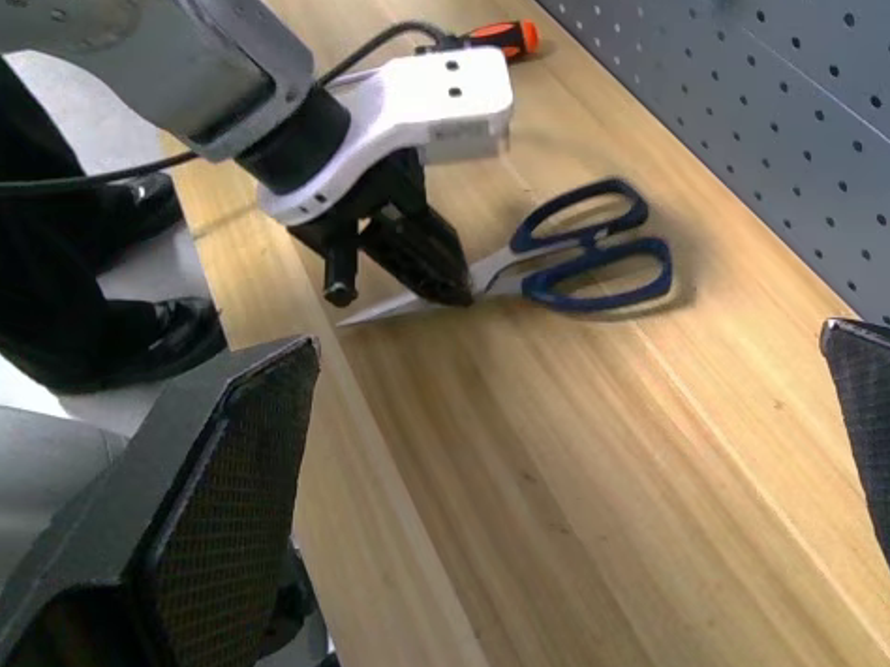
**Hey, how wide's the black-handled scissors, in inches? Leave out the unit.**
3.5

**From the camera, how far is the black-handled scissors, in inches? Leave out the unit.**
16.2

